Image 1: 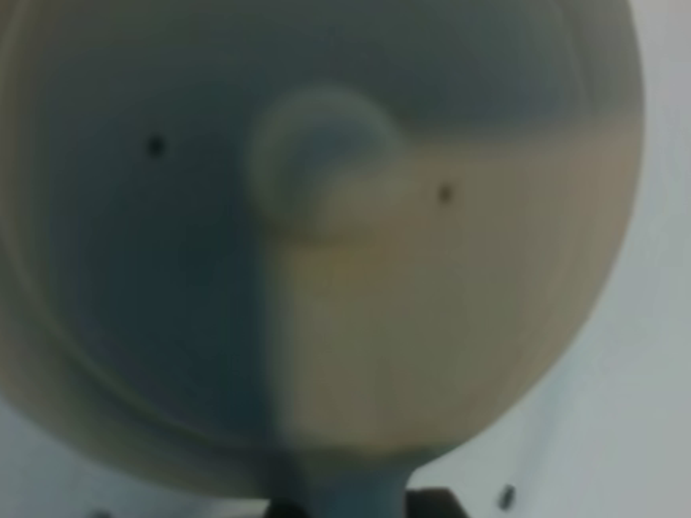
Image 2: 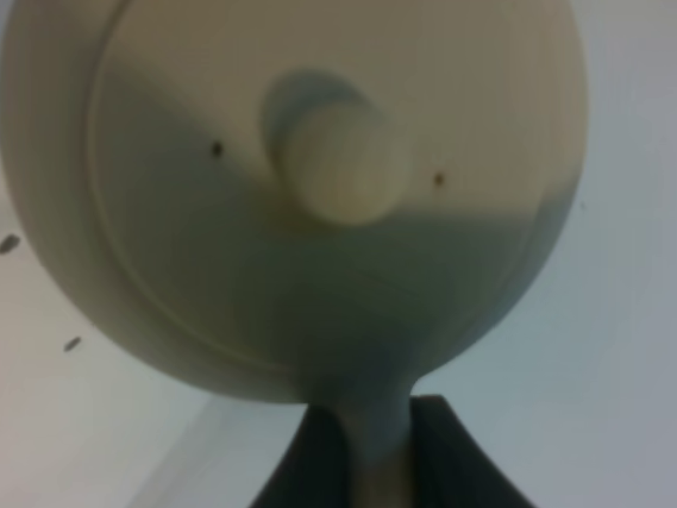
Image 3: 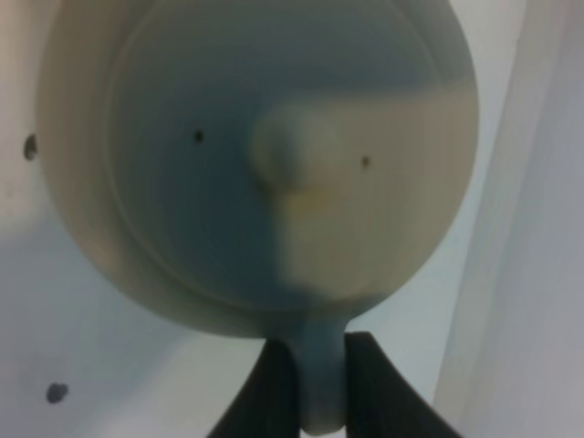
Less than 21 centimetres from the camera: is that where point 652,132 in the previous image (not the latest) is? no
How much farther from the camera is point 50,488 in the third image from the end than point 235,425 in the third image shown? 11.9 centimetres
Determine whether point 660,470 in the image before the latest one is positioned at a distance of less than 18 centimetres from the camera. no
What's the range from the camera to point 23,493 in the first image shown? 19.8 centimetres
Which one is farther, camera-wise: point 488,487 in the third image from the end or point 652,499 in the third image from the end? point 652,499 in the third image from the end
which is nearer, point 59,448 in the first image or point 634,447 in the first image point 59,448 in the first image
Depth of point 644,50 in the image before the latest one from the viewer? 35.8 centimetres
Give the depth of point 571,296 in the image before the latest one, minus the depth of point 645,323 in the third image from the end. 6.8 centimetres
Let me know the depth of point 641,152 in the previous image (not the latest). 36.8 centimetres
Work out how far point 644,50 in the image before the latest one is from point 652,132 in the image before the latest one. 4.0 centimetres
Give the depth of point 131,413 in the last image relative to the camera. 21.5 centimetres
